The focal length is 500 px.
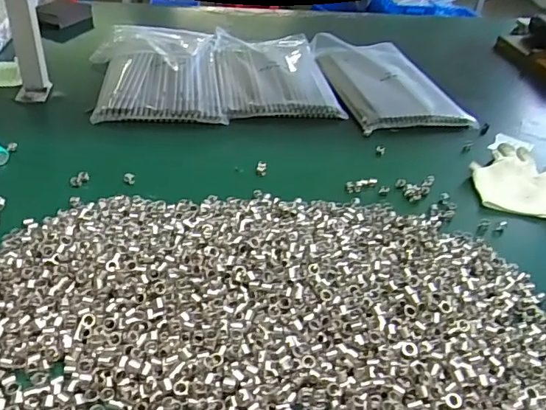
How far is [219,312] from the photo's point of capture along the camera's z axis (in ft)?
1.317

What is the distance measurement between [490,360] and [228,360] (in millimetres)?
206

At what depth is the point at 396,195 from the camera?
0.616 metres

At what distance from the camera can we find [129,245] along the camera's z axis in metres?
0.461

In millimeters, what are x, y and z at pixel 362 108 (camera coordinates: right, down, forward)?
(139, -148, 770)

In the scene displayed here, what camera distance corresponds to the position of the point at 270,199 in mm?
562

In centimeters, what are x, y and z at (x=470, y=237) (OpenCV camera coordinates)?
(20.8, 3.5, 52.7)

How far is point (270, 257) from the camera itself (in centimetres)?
44.7

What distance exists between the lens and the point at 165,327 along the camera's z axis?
39.6 cm

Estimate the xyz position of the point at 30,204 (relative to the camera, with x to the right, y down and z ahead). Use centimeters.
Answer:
(-25.8, 0.0, 53.2)

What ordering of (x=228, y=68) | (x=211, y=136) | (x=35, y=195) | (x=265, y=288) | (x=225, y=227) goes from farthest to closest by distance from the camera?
(x=228, y=68)
(x=211, y=136)
(x=35, y=195)
(x=225, y=227)
(x=265, y=288)

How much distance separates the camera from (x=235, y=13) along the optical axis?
1159 mm

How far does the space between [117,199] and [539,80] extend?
32.99 inches

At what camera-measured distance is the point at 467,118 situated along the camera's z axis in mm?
787

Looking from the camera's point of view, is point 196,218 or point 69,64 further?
point 69,64

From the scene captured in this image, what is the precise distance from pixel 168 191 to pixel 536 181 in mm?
465

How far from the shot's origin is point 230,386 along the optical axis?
361mm

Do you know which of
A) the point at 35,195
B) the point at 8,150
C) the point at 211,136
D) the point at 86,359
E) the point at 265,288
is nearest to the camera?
the point at 86,359

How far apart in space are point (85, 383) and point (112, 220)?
0.596 feet

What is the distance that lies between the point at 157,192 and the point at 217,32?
0.520 m

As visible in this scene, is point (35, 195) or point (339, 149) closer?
point (35, 195)

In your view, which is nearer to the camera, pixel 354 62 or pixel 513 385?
pixel 513 385

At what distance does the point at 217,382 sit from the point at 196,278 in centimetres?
9.3
